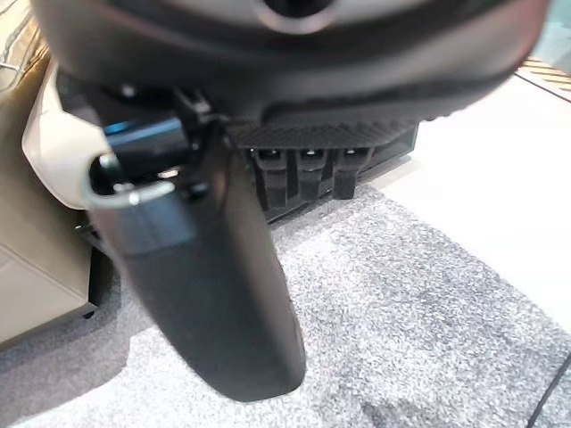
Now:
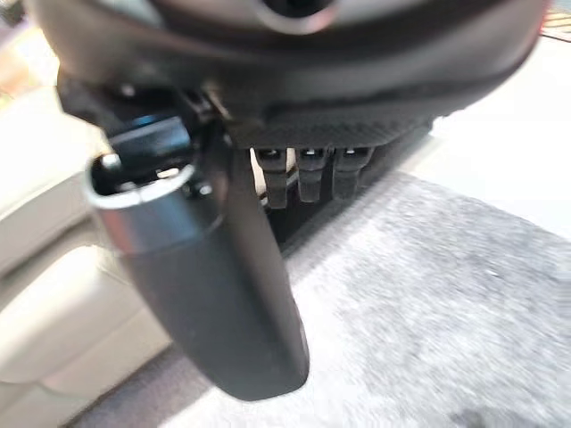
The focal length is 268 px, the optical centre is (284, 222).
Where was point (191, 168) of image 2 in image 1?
moved
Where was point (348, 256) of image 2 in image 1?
[292, 264]
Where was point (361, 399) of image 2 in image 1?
out of view
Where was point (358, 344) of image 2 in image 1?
hidden
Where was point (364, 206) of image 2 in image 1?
[323, 213]
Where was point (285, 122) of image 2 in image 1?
on the gripper
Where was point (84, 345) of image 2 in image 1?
out of view
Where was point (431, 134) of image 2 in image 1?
[410, 155]
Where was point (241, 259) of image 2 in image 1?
on the gripper
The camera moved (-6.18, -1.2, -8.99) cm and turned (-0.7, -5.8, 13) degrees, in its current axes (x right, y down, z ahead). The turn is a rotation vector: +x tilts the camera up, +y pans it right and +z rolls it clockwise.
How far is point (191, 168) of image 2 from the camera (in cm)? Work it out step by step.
Same point in image 1: it moved, so can't triangulate
Depth by eye: about 6.2 cm
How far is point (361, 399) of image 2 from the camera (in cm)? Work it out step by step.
Same point in image 1: out of view, so can't triangulate
Depth by eye: about 44.9 cm
